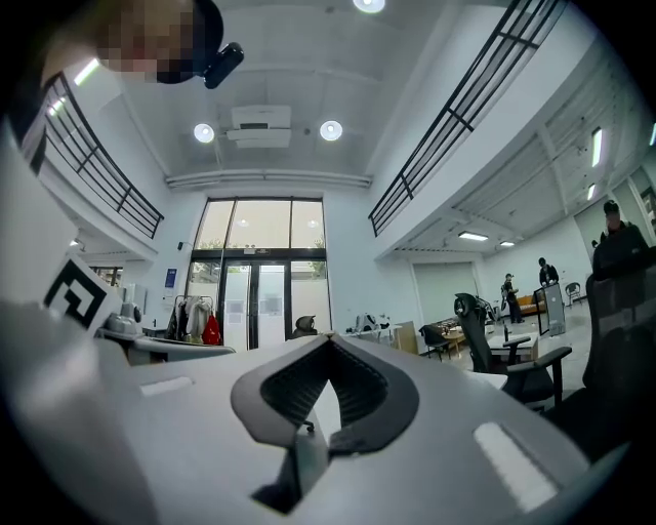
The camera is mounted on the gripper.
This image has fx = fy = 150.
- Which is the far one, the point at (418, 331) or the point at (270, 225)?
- the point at (270, 225)
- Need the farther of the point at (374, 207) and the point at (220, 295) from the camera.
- the point at (374, 207)
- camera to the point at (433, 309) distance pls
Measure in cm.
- about 355 cm
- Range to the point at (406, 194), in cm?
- about 270 cm
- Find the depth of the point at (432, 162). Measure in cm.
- about 197 cm
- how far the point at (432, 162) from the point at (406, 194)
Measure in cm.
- about 80 cm
